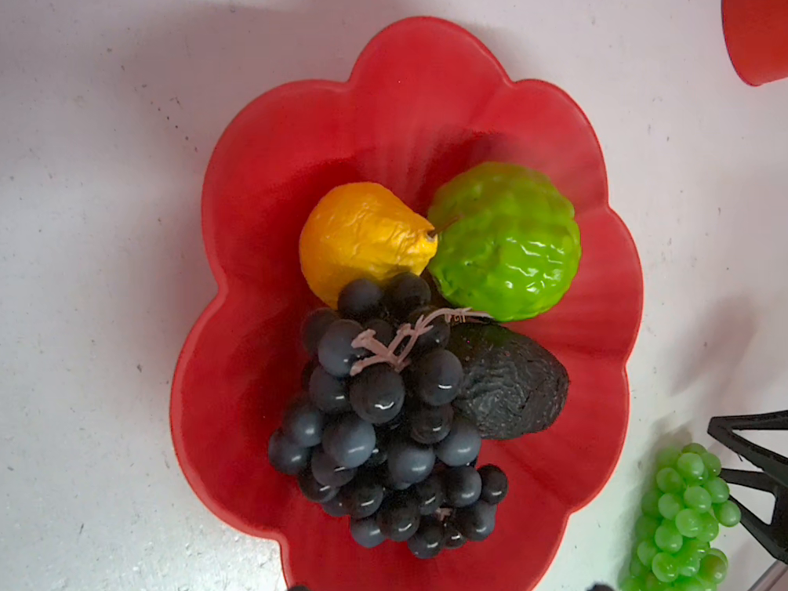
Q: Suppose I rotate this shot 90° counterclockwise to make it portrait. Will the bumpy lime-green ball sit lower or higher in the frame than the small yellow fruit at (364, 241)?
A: higher
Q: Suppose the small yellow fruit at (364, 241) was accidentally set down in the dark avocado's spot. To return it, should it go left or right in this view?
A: left
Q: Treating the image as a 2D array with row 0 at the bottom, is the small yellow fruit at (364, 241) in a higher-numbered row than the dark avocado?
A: yes
